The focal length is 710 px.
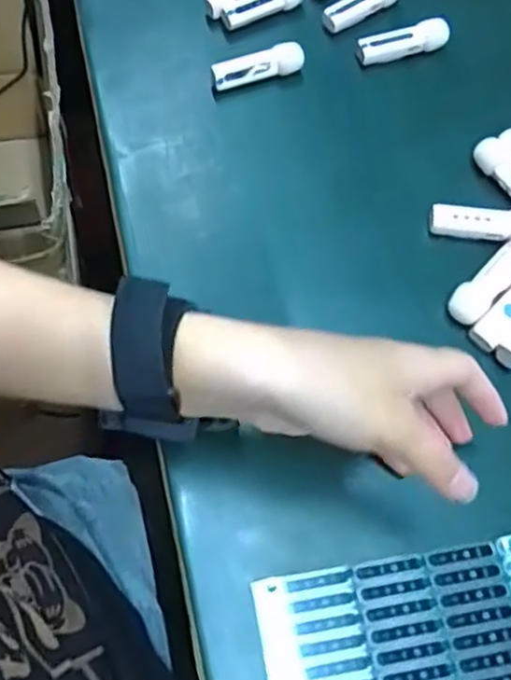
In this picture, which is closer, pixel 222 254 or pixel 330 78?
pixel 222 254

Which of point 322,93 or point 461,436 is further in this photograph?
point 322,93

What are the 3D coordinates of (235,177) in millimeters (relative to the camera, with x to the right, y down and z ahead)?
(-13, -104, 441)

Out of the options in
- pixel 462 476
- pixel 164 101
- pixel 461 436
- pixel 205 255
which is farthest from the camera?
pixel 164 101

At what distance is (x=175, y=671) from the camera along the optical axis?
1.342ft

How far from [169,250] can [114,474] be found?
169mm

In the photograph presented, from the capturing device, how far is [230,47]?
0.489 metres

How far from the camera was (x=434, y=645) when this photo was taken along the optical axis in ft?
1.144

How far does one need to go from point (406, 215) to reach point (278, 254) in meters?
0.086

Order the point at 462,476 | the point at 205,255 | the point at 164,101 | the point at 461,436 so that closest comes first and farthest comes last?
the point at 462,476 < the point at 461,436 < the point at 205,255 < the point at 164,101

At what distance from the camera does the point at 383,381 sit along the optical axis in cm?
28.3

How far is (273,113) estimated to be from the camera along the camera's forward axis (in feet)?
1.525

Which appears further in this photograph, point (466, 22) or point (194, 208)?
point (466, 22)

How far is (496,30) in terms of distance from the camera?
0.501 meters

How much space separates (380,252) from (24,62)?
0.518m

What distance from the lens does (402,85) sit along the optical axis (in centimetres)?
47.7

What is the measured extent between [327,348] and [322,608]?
0.449ft

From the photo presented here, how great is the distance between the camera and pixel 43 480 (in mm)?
457

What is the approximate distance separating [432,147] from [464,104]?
1.84 inches

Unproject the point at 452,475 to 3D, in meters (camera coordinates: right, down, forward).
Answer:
(0.080, 0.054, 0.303)

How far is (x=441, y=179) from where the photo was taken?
450mm

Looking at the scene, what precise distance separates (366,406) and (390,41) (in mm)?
307

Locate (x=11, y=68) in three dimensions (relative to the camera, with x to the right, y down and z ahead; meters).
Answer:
(-0.270, -0.301, 0.740)
